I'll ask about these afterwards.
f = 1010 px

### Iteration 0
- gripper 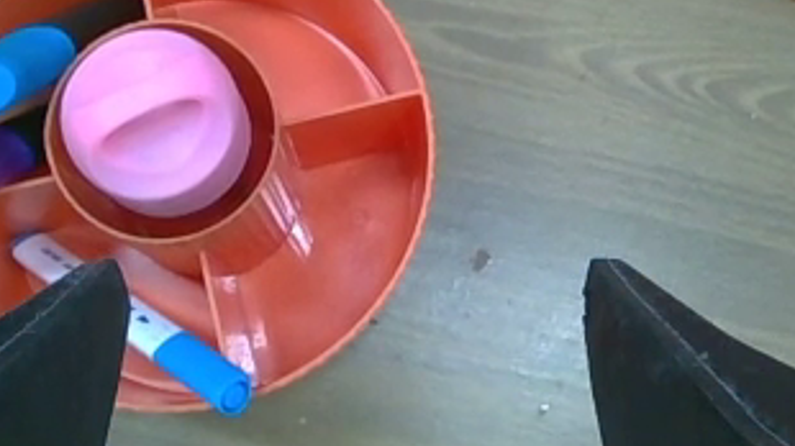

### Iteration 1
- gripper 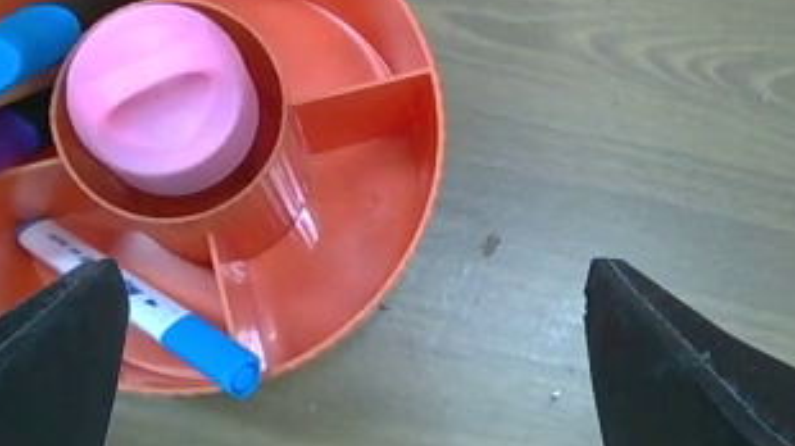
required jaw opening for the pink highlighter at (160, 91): 4.1 centimeters
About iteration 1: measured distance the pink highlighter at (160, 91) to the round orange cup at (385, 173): 14.1 centimeters
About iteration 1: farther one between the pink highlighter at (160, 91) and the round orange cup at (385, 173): the round orange cup
